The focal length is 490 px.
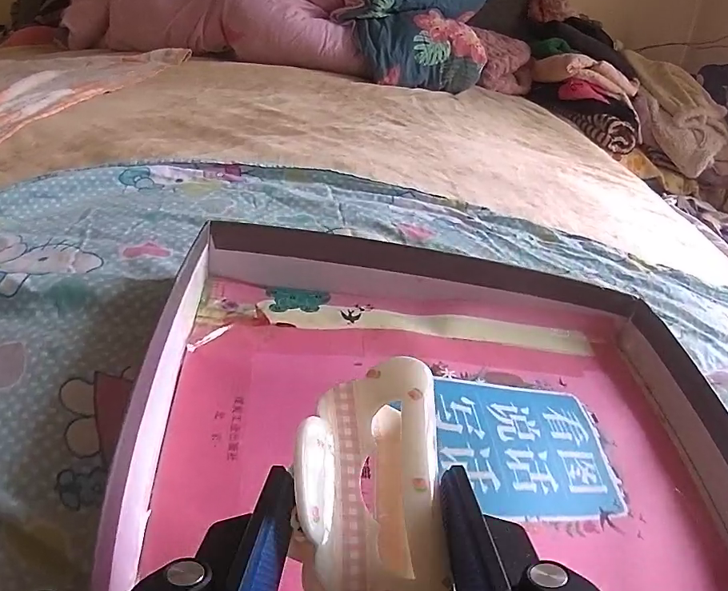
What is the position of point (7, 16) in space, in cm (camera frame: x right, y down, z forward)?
(-152.2, -129.4, 146.7)

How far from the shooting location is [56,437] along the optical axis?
0.169 m

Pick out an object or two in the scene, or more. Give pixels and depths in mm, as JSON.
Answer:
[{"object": "cream hair clip", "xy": [374, 494], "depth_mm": 106}, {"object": "shallow box", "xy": [197, 285], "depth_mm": 252}]

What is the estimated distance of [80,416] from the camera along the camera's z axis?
181 millimetres

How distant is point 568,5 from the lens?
5.359ft

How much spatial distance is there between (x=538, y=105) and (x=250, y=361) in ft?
4.896

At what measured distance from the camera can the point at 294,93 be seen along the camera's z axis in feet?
2.583

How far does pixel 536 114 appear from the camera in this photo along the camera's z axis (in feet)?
4.074

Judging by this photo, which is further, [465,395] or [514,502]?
[465,395]

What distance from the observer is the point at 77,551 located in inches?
5.06

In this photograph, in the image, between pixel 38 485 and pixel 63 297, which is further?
pixel 63 297

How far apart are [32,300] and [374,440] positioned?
211 millimetres

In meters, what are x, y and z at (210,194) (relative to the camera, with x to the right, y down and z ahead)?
(-0.121, -0.082, 0.373)

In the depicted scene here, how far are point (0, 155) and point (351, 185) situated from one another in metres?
0.372

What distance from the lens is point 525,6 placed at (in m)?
1.685

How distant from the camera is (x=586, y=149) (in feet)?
3.321

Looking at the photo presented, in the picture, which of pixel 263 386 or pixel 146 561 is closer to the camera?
pixel 146 561

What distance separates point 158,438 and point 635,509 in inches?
8.79
